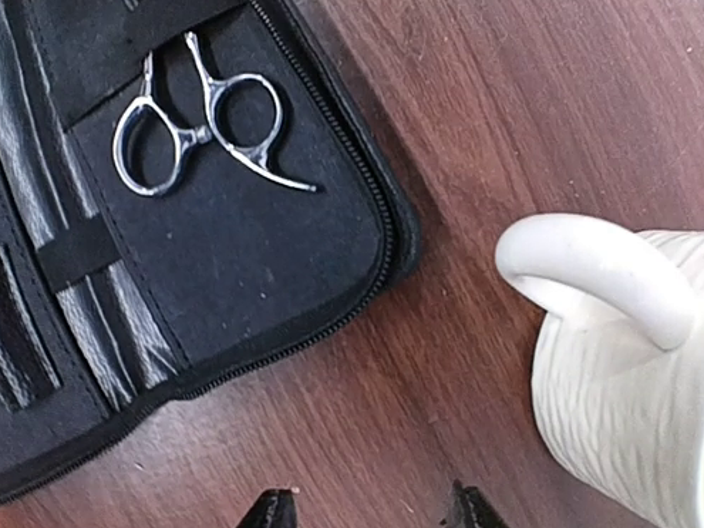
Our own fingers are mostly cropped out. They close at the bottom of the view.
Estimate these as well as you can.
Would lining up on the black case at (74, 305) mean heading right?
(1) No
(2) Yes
1
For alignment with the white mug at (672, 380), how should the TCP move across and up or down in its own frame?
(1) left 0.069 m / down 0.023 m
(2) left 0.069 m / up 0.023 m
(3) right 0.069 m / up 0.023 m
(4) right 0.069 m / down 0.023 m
3
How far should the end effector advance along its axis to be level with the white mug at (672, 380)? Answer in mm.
11 mm
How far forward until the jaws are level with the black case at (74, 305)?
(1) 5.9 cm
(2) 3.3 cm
1
